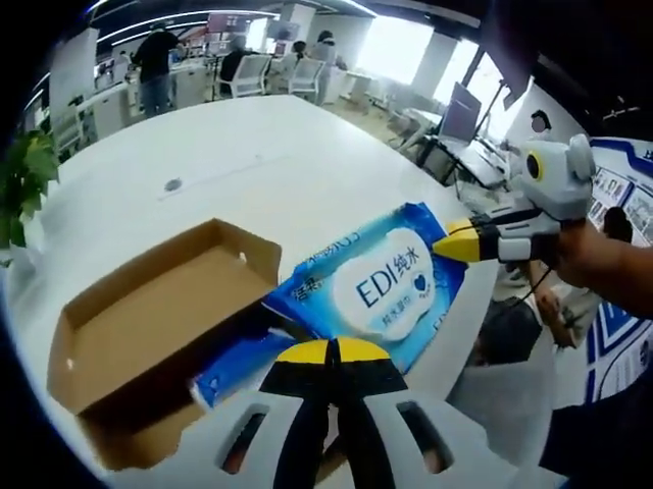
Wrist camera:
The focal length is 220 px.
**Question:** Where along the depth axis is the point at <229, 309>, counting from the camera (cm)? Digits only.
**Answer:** 16.5

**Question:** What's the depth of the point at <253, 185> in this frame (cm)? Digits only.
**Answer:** 39.6

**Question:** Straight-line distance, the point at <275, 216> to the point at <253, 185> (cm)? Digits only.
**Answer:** 9.6

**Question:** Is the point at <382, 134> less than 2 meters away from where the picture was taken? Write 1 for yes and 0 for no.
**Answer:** 0

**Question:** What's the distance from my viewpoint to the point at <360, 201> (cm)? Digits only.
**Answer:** 45.1

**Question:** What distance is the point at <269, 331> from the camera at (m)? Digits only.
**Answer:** 0.199

